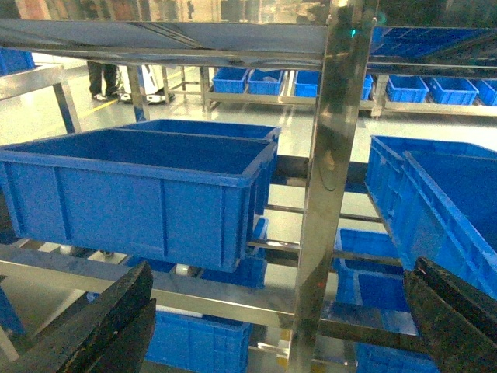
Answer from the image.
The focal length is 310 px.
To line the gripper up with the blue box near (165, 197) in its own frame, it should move 149 mm to the left and 184 mm down.
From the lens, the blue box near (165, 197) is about 492 mm away.
